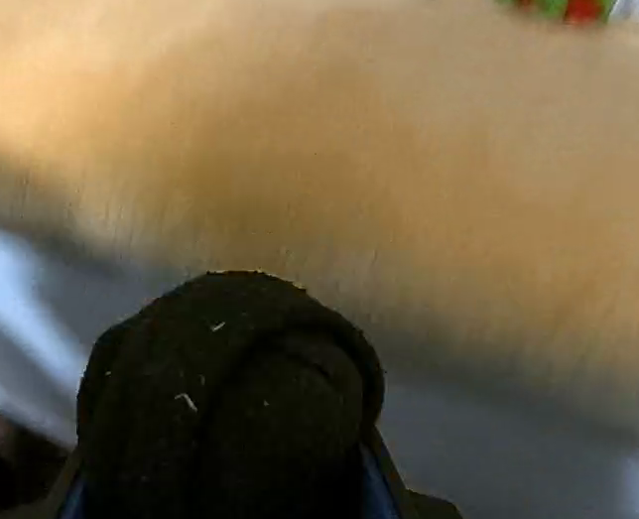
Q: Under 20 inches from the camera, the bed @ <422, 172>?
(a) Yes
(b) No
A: (a) Yes
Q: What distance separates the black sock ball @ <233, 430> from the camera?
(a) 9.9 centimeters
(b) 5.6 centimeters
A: (a) 9.9 centimeters
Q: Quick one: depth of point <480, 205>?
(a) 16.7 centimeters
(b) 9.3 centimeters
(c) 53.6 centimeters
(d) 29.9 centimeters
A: (a) 16.7 centimeters
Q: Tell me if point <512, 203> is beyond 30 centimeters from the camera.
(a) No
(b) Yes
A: (a) No
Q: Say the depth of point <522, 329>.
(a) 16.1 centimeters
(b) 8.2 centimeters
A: (a) 16.1 centimeters
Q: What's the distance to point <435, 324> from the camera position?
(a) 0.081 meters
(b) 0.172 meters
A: (b) 0.172 meters
